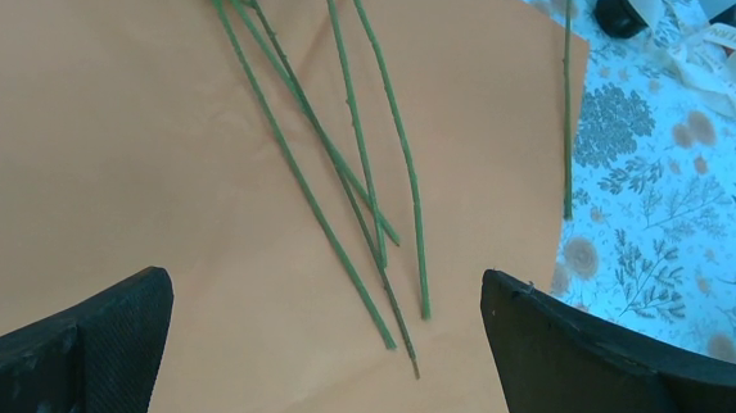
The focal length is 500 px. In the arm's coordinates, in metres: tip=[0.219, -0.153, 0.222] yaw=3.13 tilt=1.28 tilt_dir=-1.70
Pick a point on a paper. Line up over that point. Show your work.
Paper: at (95, 146)
Going straight down, the gripper lands at: (219, 356)
Error right in the image ≈ -0.097 m
Error up in the image ≈ 0.136 m
Image right, in the arm's axes = (cos(yaw), sin(yaw)) = (cos(3.13), sin(3.13)) = (-1.000, 0.012)
Image up, in the arm's axes = (-sin(yaw), cos(yaw)) = (-0.012, -1.000)
Move = error right × image right + error up × image up = -0.097 × (-1.000, 0.012) + 0.136 × (-0.012, -1.000) = (0.095, -0.137) m
Target = tip + move = (0.219, -0.153) + (0.095, -0.137) = (0.314, -0.290) m
Distance to move = √(0.095² + (-0.137)²) = 0.167 m
Lined up already (within 0.02 m)? 0.167 ≥ 0.02, so no
